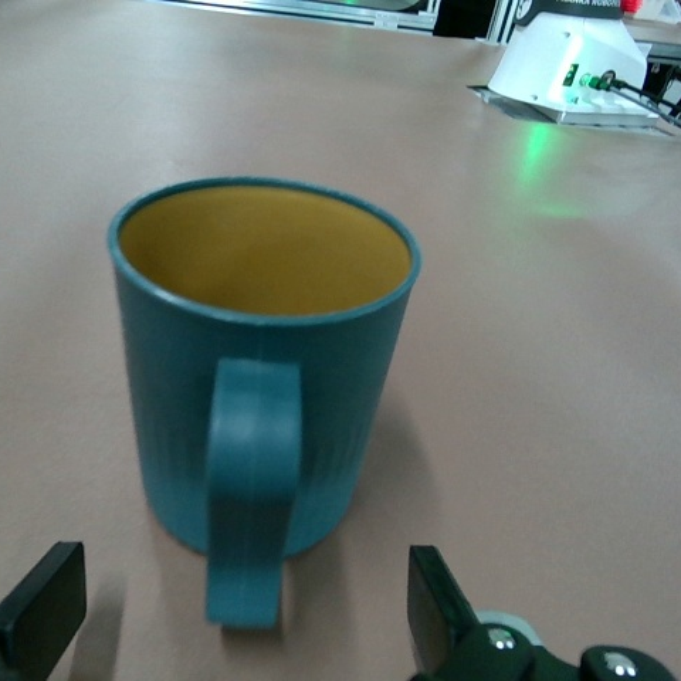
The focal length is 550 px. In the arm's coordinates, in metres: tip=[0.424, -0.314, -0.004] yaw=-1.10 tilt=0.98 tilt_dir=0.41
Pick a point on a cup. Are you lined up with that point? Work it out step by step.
Cup: pixel (264, 369)
Where the gripper would land if lowered straight down: (249, 554)
Error right in the picture ≈ 0.001 m
Error up in the picture ≈ 0.000 m
Picture right, in the arm's axes = (cos(yaw), sin(yaw)) = (cos(-1.10), sin(-1.10)) = (0.454, -0.891)
Picture up, in the arm's axes = (-sin(yaw), cos(yaw)) = (0.891, 0.454)
Move = error right × picture right + error up × picture up = 0.001 × (0.454, -0.891) + 0.000 × (0.891, 0.454) = (0.000, -0.001) m
Goal = tip + move = (0.424, -0.314) + (0.000, -0.001) = (0.424, -0.315) m
Length of the move = √(0.000² + (-0.001)²) = 0.001 m
Lined up (within 0.02 m)? 0.001 < 0.02, so yes
